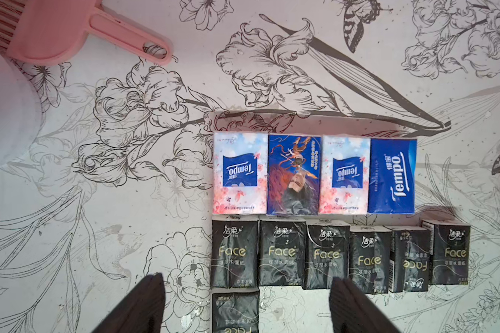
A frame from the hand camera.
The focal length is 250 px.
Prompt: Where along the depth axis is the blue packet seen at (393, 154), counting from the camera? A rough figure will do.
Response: 25 centimetres

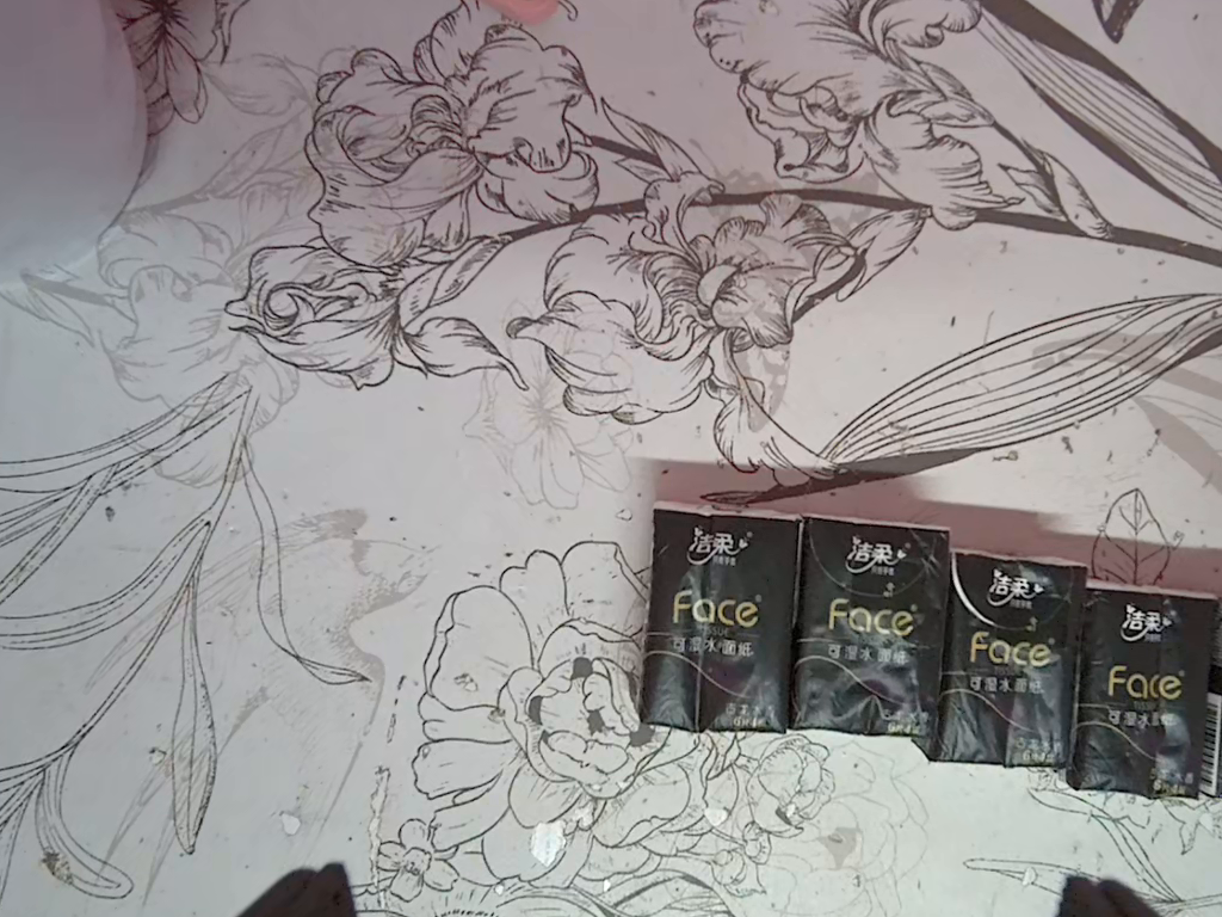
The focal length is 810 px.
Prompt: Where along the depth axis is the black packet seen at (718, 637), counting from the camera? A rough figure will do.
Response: 24 centimetres

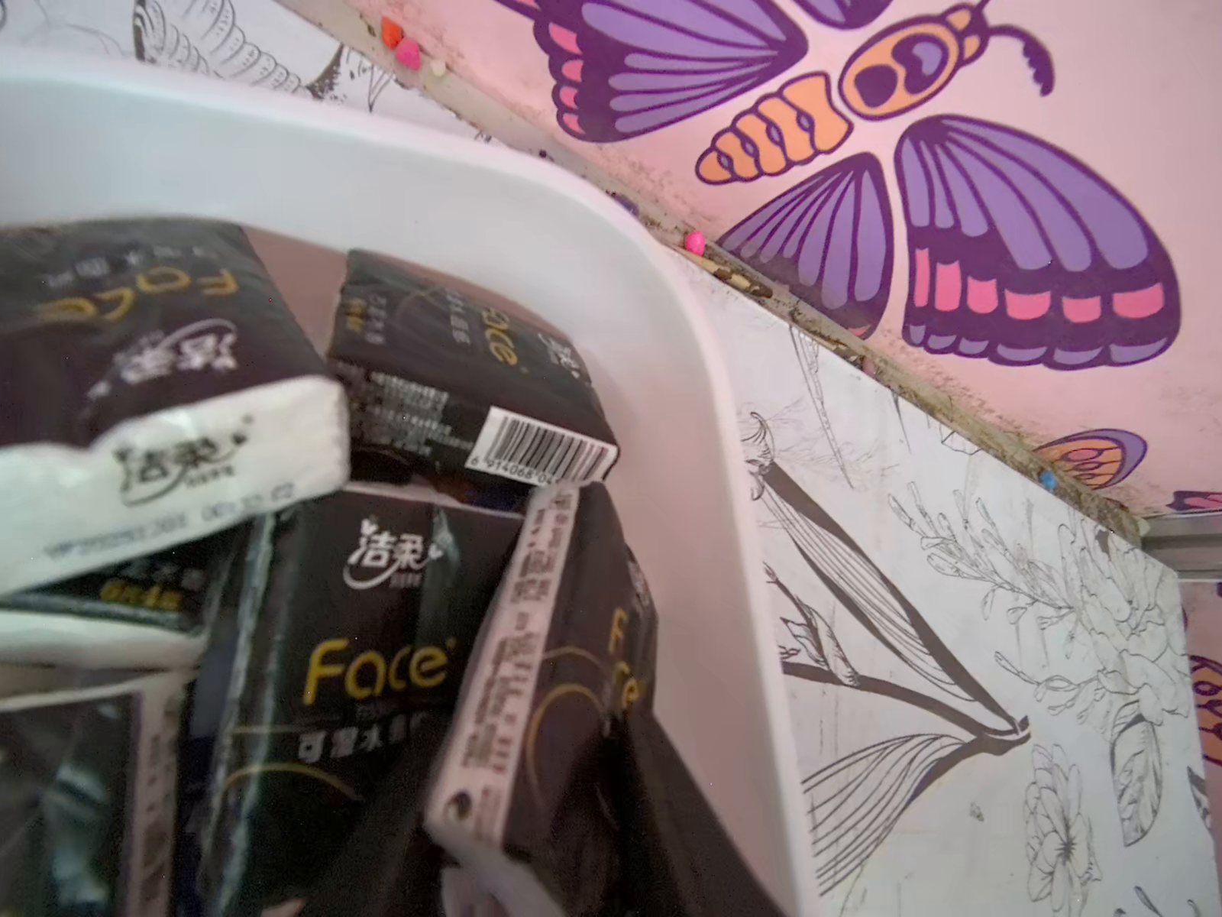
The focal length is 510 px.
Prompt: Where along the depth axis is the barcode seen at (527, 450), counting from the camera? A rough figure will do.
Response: 11 centimetres

